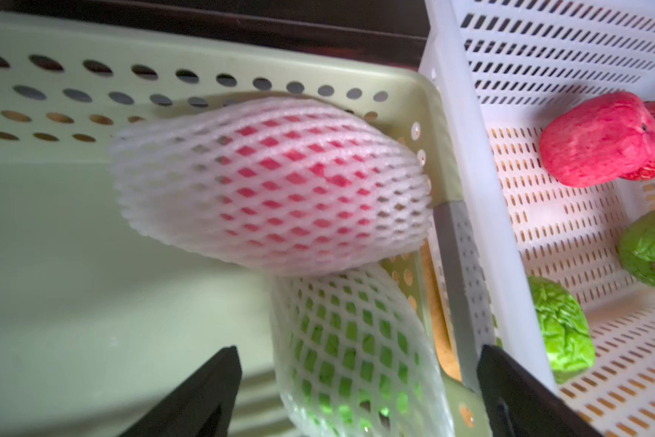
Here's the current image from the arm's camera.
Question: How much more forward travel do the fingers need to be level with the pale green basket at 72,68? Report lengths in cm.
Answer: 4

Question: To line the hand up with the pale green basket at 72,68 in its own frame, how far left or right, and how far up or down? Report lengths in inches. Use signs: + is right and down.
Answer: [-4, -4]

